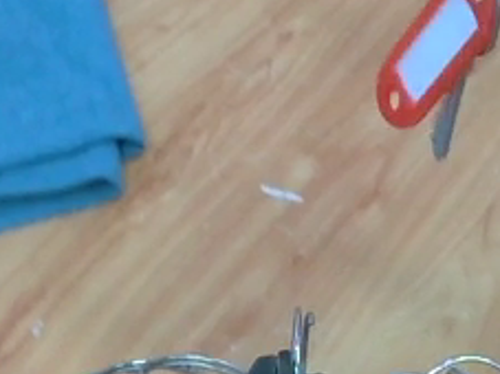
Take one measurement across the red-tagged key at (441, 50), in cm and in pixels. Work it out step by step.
Real size ≈ 1.9 cm
Edge pixels: (408, 26), (468, 71)
Size in pixels = √((468 − 408)² + (71 − 26)²) = 75 px
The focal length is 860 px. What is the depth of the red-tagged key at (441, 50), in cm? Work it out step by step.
Depth = focal length × real size ÷ size in pixels = 860 × 1.9 ÷ 75 = 21.8 cm
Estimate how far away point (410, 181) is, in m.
0.507
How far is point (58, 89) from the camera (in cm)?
52.7
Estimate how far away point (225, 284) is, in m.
0.470
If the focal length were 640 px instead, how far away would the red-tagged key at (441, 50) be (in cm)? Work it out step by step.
Depth = focal length × real size ÷ size in pixels = 640 × 1.9 ÷ 75 = 16.2 cm
